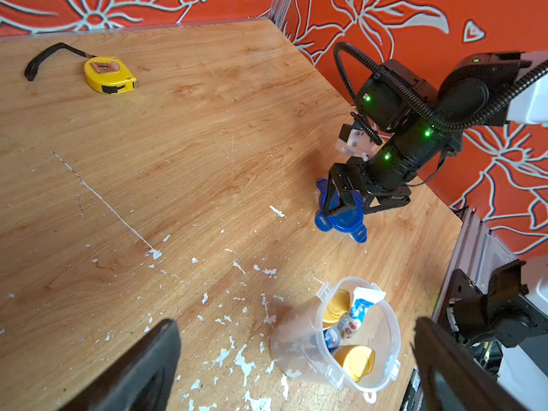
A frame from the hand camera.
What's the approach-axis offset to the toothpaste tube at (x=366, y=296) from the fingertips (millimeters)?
100 mm.

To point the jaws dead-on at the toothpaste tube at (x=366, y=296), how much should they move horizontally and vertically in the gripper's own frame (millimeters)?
63 mm to the right, 98 mm down.

